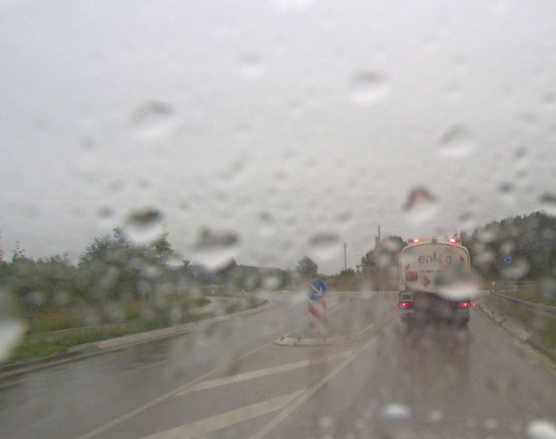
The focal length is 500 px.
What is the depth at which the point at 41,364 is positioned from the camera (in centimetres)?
1262

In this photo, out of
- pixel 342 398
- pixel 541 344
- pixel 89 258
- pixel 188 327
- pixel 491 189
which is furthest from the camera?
pixel 89 258

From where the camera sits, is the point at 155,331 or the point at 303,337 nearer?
the point at 303,337

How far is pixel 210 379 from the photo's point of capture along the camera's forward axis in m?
8.78

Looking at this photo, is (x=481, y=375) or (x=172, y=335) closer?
(x=481, y=375)

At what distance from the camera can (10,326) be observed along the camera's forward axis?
65.5ft

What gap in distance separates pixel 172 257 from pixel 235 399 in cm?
3188

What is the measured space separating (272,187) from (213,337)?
423 cm

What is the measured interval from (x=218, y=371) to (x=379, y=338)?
799cm

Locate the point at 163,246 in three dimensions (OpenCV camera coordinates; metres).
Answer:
(-7.35, 1.99, 37.64)

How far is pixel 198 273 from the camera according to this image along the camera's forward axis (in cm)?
7269

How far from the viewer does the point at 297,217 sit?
14144 mm

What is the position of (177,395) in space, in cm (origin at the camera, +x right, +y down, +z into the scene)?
(-142, 255, 773)

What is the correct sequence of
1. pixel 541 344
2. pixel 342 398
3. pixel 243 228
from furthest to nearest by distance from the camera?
pixel 243 228
pixel 342 398
pixel 541 344

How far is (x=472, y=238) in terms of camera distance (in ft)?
51.8

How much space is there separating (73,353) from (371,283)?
7.61m

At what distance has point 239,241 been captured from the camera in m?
14.2

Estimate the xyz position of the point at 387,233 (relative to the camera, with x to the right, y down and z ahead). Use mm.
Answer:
(3634, 411, 16650)

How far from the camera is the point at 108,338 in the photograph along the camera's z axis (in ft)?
54.4

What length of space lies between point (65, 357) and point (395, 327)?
927cm

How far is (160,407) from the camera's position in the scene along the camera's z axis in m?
6.91

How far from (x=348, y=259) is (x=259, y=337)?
3154 millimetres

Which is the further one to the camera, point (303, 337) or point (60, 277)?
point (60, 277)
